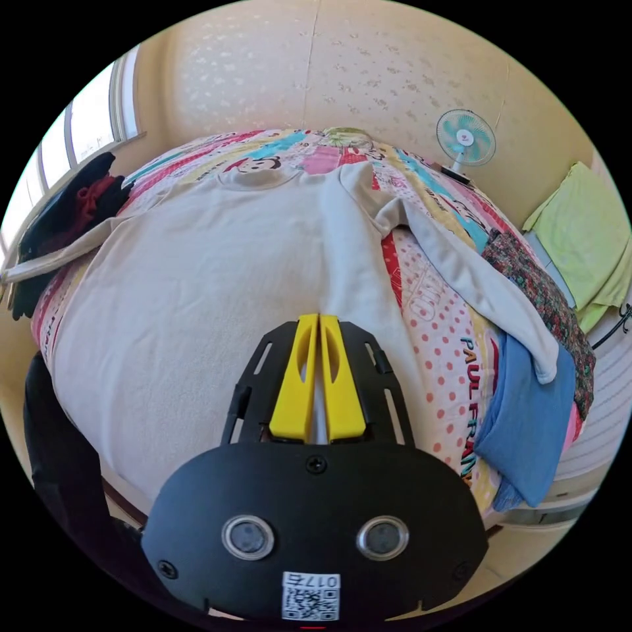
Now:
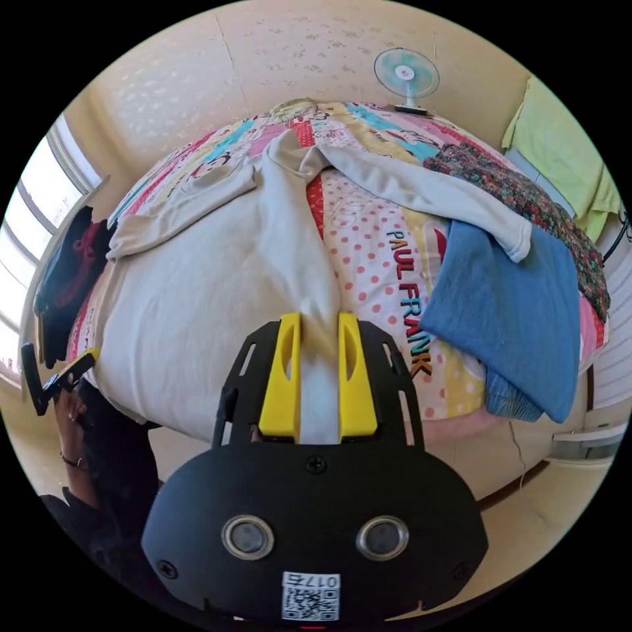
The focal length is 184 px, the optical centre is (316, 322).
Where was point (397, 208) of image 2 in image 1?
[464, 306]
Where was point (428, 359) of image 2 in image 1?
[470, 477]
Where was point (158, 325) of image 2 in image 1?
[156, 377]
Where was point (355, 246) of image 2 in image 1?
[435, 350]
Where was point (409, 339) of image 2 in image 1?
[462, 460]
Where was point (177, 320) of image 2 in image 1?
[190, 386]
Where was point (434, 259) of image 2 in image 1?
[490, 376]
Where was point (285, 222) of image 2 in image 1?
[369, 292]
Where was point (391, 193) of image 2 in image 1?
[462, 286]
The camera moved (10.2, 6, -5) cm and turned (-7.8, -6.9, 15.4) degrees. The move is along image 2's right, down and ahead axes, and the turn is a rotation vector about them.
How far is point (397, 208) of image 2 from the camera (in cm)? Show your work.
Match in image 1: (464, 306)
Lens distortion: too large to triangulate
Estimated depth ≈ 23.1 cm
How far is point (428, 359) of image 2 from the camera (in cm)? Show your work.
Match in image 1: (470, 477)
Lens distortion: too large to triangulate
Estimated depth ≈ 15.1 cm
